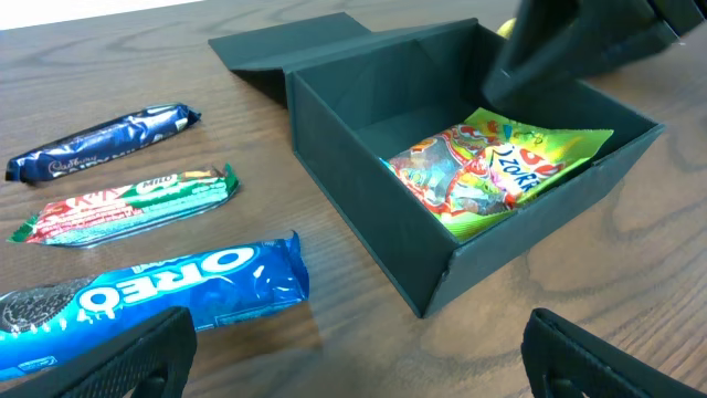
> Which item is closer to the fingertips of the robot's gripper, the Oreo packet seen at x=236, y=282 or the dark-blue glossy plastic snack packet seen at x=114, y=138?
Oreo packet
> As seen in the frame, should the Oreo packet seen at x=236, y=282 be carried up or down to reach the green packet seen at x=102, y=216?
up
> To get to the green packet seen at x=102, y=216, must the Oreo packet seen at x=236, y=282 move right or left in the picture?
left
